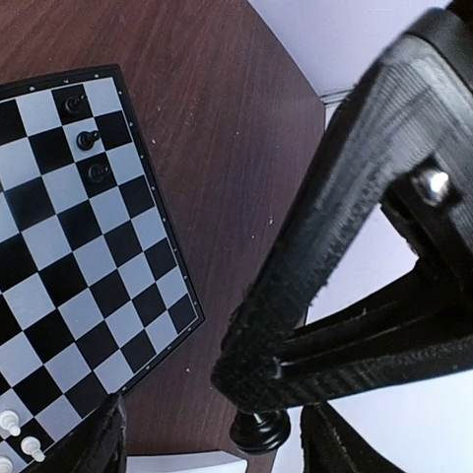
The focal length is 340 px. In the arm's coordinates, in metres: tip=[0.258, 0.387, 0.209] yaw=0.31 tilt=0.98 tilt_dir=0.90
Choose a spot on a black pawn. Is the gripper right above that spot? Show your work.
Black pawn: pixel (257, 434)
Spot straight below the gripper: (214, 412)
Gap right in the picture ~ -0.005 m, after correcting for the viewing angle (in raw pixels, the point is right of the landing spot)
Gap up in the picture ~ 0.001 m
Picture right, in the arm's axes = (cos(yaw), sin(yaw)) = (cos(0.31), sin(0.31)) = (0.952, 0.305)
Picture up, in the arm's axes = (-sin(yaw), cos(yaw)) = (-0.305, 0.952)
Move = gap right * picture right + gap up * picture up = -0.005 * (0.952, 0.305) + 0.001 * (-0.305, 0.952) = (-0.005, -0.001) m
Target = tip + move = (0.258, 0.387) + (-0.005, -0.001) = (0.253, 0.386) m
Length of the move = sqrt((-0.005)**2 + (-0.001)**2) = 0.005 m
Lined up (within 0.02 m)? 0.005 < 0.02, so yes
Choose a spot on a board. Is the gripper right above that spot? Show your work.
Board: pixel (53, 271)
Spot straight below the gripper: (214, 412)
Gap right in the picture ~ 0.030 m, after correcting for the viewing angle (in raw pixels, the point is left of the landing spot)
Gap up in the picture ~ 0.039 m
Picture right, in the arm's axes = (cos(yaw), sin(yaw)) = (cos(0.31), sin(0.31)) = (0.952, 0.305)
Picture up, in the arm's axes = (-sin(yaw), cos(yaw)) = (-0.305, 0.952)
Move = gap right * picture right + gap up * picture up = 0.030 * (0.952, 0.305) + 0.039 * (-0.305, 0.952) = (0.017, 0.046) m
Target = tip + move = (0.258, 0.387) + (0.017, 0.046) = (0.275, 0.433) m
Length of the move = sqrt(0.017**2 + 0.046**2) = 0.049 m
Lined up (within 0.02 m)? 0.049 >= 0.02, so no
